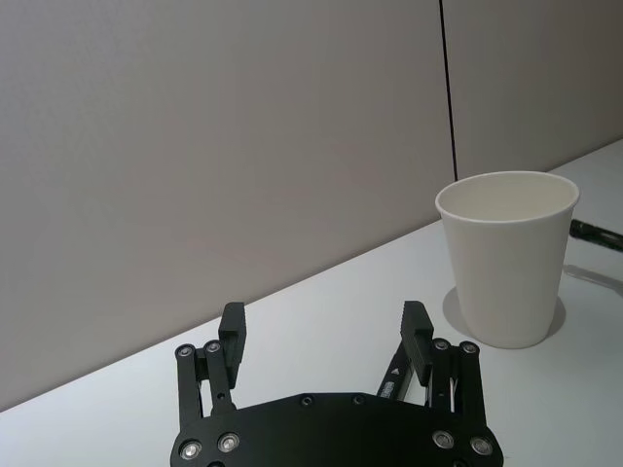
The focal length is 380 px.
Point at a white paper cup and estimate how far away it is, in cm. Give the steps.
Pixel: (506, 257)
Endpoints: (448, 244), (561, 268)
Span in the image = √((561 - 448)² + (268 - 244)²) = 116 px
Real span ≈ 7.8 cm
Distance = focal length × real span / span in the image = 380 × 7.8 / 116 = 25.6 cm
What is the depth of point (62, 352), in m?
0.366
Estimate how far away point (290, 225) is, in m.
0.421
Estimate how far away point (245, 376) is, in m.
0.327
